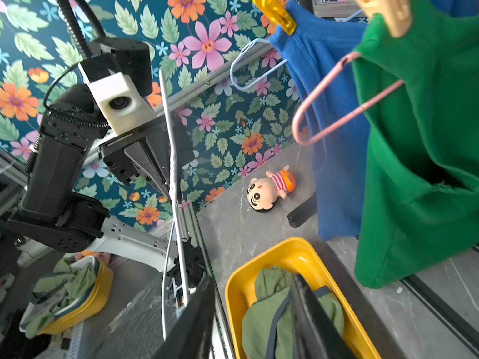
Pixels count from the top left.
The gripper's remaining advance to be level with the yellow clothespin at (266,1) is 19 centimeters.
In the wrist camera image, pointing straight at the yellow clothespin at (266,1) requires the gripper to move up.
To bring the tool in line with the yellow clothespin at (266,1), nudge it right.
